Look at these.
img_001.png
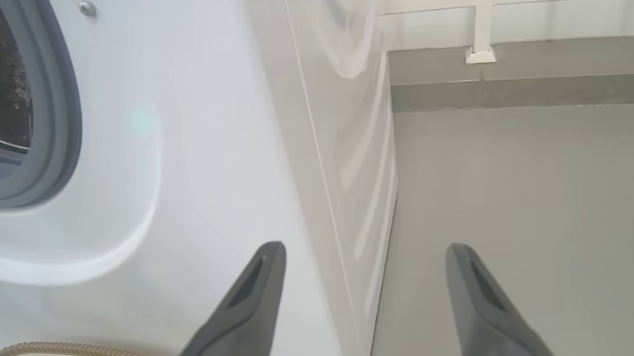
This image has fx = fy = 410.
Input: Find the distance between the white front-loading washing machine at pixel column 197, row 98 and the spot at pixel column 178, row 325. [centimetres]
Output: 24.0 cm
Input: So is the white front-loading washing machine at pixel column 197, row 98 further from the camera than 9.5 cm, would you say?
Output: yes
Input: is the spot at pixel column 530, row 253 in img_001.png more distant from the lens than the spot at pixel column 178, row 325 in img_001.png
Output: yes
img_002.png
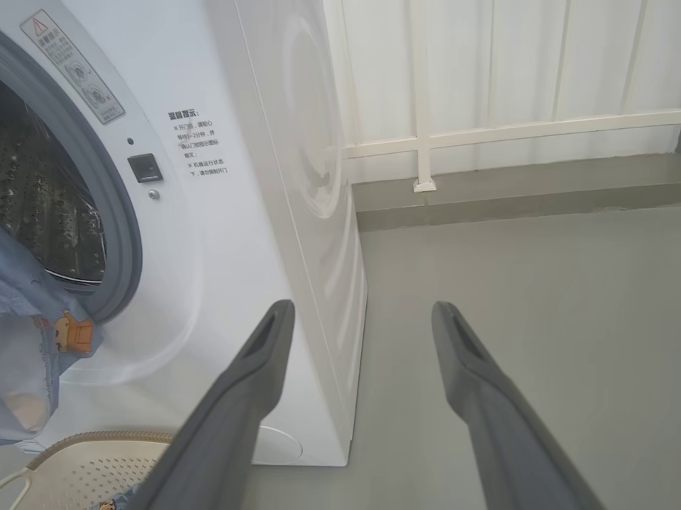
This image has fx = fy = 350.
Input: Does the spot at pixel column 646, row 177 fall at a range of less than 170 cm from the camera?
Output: yes
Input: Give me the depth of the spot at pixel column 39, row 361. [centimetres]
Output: 33.0 cm
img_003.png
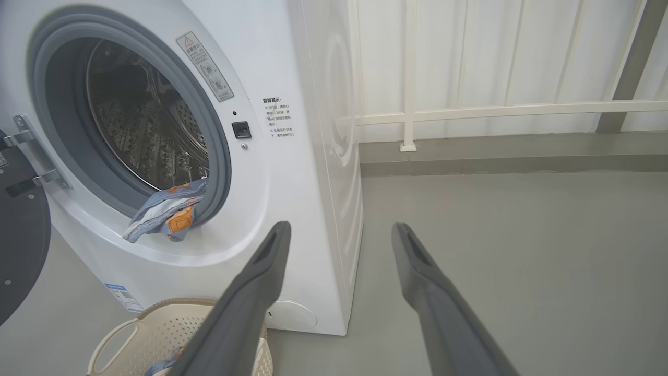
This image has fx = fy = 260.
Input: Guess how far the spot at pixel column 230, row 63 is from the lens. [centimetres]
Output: 26.9 cm
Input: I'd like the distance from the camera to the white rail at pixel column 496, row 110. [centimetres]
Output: 94.3 cm
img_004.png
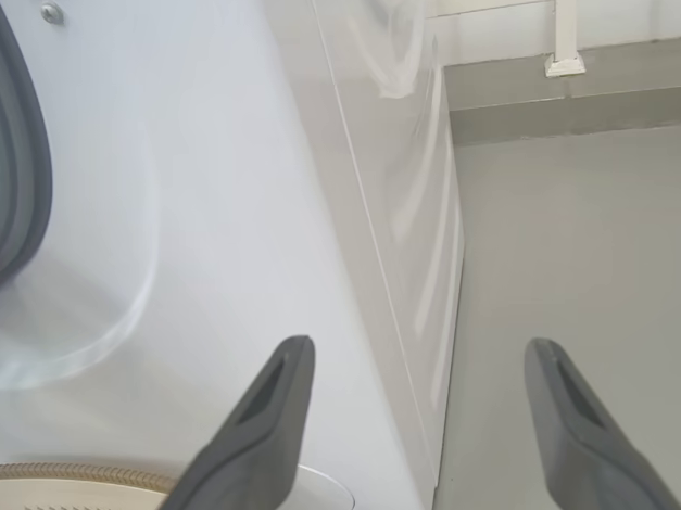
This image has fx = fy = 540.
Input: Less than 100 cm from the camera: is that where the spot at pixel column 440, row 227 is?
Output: yes
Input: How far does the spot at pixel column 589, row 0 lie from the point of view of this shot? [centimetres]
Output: 89.0 cm
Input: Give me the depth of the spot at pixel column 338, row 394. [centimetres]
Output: 31.6 cm
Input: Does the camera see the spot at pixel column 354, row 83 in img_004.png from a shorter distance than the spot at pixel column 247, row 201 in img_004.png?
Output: no
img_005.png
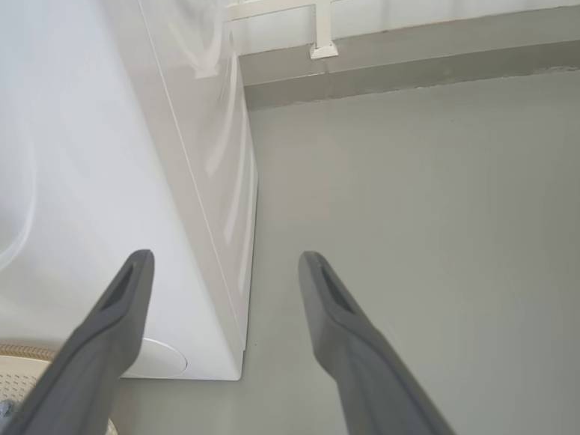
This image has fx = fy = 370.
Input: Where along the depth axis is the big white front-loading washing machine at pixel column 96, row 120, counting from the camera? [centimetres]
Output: 18.6 cm
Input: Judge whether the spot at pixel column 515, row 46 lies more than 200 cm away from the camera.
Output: no
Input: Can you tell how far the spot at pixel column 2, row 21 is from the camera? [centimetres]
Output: 14.8 cm
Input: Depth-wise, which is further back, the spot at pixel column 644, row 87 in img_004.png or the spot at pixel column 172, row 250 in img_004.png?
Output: the spot at pixel column 644, row 87 in img_004.png
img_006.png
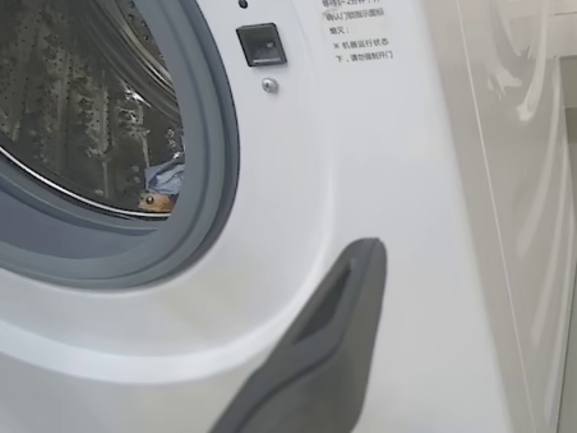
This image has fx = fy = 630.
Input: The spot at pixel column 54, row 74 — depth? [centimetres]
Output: 62.1 cm
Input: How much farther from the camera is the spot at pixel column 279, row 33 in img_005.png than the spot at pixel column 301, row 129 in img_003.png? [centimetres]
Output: 63.7 cm
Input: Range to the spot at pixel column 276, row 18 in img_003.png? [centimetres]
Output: 23.9 cm
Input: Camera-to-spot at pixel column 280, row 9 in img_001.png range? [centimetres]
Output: 21.8 cm
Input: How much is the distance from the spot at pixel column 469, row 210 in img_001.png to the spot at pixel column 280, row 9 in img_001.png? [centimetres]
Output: 51.9 cm
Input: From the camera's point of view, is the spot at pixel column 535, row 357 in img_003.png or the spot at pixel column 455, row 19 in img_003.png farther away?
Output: the spot at pixel column 455, row 19 in img_003.png
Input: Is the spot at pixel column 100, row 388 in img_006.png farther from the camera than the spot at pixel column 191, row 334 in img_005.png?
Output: yes
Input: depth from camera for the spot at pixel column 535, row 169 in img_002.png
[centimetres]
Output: 105.2 cm
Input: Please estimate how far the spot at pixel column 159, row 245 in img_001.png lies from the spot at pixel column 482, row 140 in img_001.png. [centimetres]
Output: 67.2 cm
